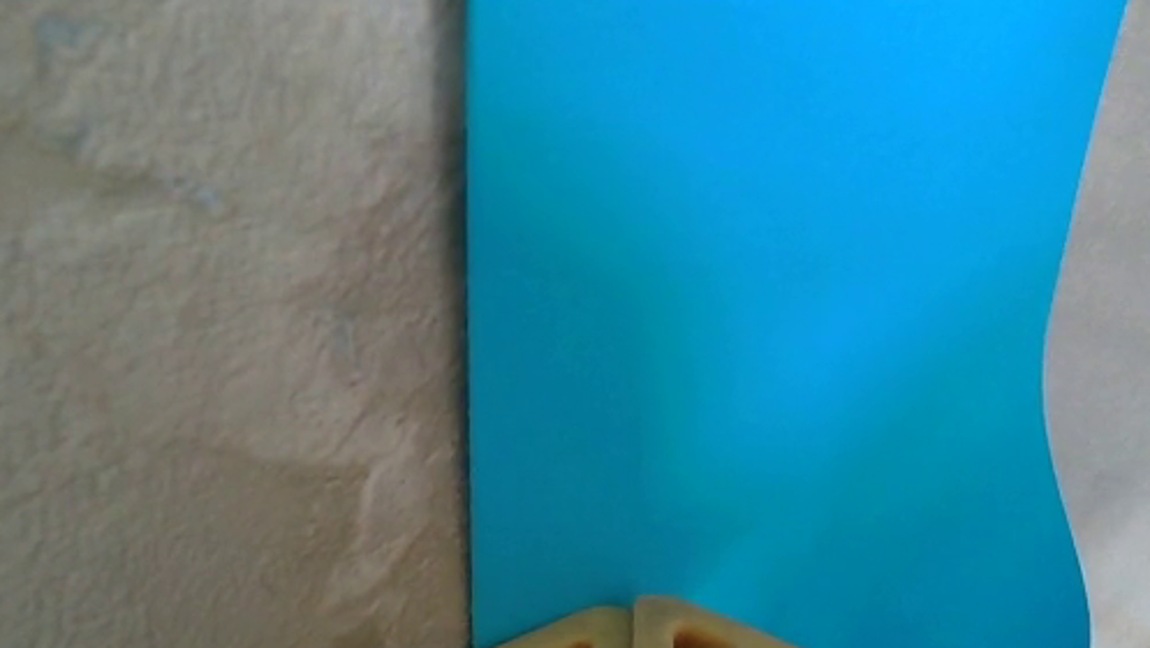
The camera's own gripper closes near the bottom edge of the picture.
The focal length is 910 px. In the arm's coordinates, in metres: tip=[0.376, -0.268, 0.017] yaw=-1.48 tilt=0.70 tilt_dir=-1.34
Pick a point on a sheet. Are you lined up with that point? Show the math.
Sheet: at (787, 179)
Where the gripper would land if it went straight down: (624, 639)
Gap right in the image ≈ 0.018 m
Gap up in the image ≈ 0.047 m
Image right, in the arm's axes = (cos(yaw), sin(yaw)) = (cos(-1.48), sin(-1.48)) = (0.091, -0.996)
Image up, in the arm's axes = (-sin(yaw), cos(yaw)) = (0.996, 0.091)
Move = gap right · image right + gap up · image up = 0.018 · (0.091, -0.996) + 0.047 · (0.996, 0.091) = (0.048, -0.014) m
New position = tip + move = (0.376, -0.268) + (0.048, -0.014) = (0.424, -0.282) m
Distance to move = √(0.048² + (-0.014)²) = 0.050 m
Lined up (within 0.02 m)? 0.050 ≥ 0.02, so no
